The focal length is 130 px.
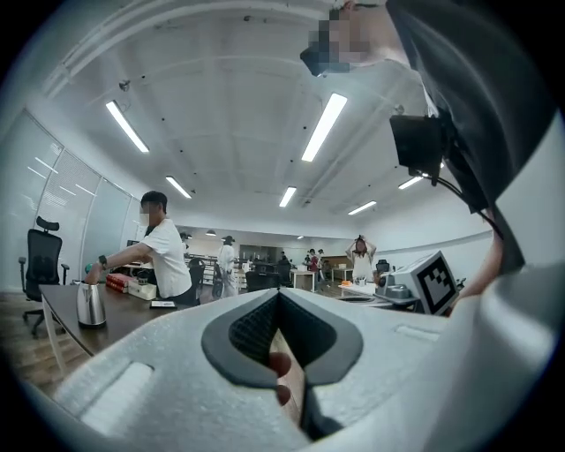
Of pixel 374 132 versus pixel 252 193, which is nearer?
pixel 374 132

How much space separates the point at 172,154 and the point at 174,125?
0.916m

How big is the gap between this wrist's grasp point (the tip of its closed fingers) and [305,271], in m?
5.149

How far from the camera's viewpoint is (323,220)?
5.612m

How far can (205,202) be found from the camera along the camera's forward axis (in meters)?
4.961

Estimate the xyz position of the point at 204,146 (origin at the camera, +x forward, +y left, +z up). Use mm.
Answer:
(2920, 1946, 2000)

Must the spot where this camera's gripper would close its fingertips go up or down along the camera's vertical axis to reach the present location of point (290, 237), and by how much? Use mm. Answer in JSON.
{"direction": "down", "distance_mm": 545}

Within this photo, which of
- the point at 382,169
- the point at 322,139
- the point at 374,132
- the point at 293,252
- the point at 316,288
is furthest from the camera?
the point at 293,252

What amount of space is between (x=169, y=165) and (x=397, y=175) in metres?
6.744

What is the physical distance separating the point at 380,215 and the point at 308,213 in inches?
115.39

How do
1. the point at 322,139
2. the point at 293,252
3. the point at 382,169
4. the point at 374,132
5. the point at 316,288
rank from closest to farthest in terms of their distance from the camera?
1. the point at 322,139
2. the point at 374,132
3. the point at 382,169
4. the point at 316,288
5. the point at 293,252

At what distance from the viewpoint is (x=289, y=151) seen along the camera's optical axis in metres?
3.076

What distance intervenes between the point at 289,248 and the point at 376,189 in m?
3.967

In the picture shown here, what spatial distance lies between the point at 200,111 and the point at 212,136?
68.0cm

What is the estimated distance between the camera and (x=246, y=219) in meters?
5.156

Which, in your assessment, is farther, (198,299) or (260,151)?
(260,151)

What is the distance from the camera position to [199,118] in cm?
212.3

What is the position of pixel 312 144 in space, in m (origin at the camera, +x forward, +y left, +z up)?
(1.798, -0.504, 1.195)

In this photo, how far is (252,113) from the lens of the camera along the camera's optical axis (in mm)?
2149

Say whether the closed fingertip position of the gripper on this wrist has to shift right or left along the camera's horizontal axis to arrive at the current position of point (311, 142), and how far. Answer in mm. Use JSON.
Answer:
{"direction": "right", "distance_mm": 465}

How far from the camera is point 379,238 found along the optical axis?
14.607ft

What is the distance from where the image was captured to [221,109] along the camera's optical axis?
2.015 meters

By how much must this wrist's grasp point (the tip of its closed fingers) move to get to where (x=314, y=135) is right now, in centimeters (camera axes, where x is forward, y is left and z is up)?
(153.5, -48.9, 129.8)

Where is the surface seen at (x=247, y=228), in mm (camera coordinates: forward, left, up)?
(5096, 1234, -172)

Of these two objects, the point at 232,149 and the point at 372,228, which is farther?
the point at 372,228

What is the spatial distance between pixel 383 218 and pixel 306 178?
3.362 metres

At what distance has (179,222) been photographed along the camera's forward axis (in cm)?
460.1
